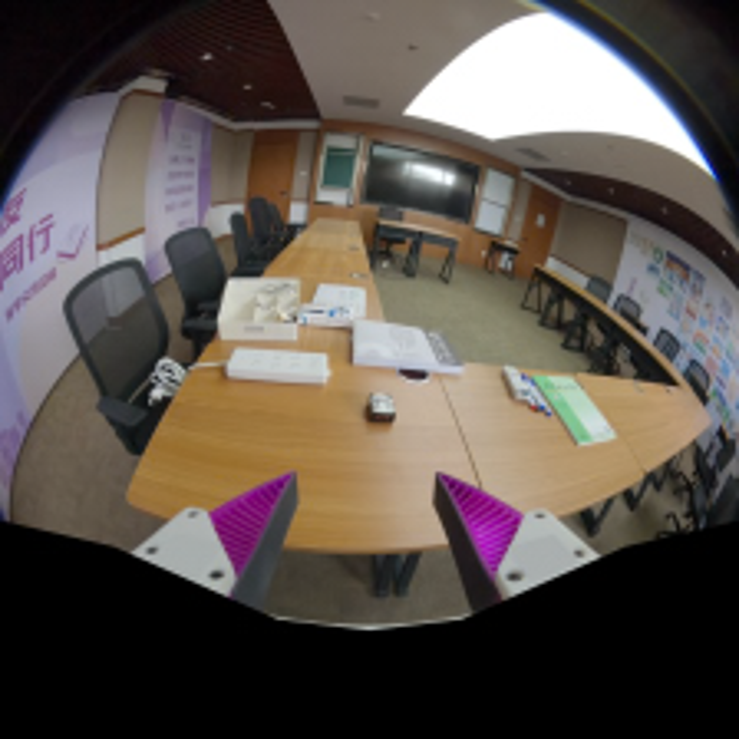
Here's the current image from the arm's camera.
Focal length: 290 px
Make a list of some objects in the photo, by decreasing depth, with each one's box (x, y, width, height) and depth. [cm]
- brown wooden door: [515, 185, 46, 95]; 567.2 cm
- large black television: [363, 142, 115, 79]; 464.0 cm
- black mesh office chair: [376, 205, 30, 56]; 450.8 cm
- green chalkboard: [323, 148, 33, 40]; 443.4 cm
- brown wooden door: [247, 132, 53, 89]; 414.7 cm
- black mesh office chair: [561, 277, 53, 73]; 332.7 cm
- black mesh office chair: [267, 201, 30, 46]; 225.5 cm
- black mesh office chair: [247, 195, 37, 66]; 224.8 cm
- black mesh office chair: [231, 211, 40, 66]; 175.9 cm
- black mesh office chair: [165, 228, 63, 132]; 122.9 cm
- white cardboard box: [218, 277, 82, 63]; 75.0 cm
- thick white book: [353, 320, 112, 53]; 74.3 cm
- green booklet: [534, 376, 83, 69]; 72.0 cm
- thick white book: [224, 346, 106, 37]; 57.2 cm
- white coiled cable: [148, 356, 40, 50]; 53.9 cm

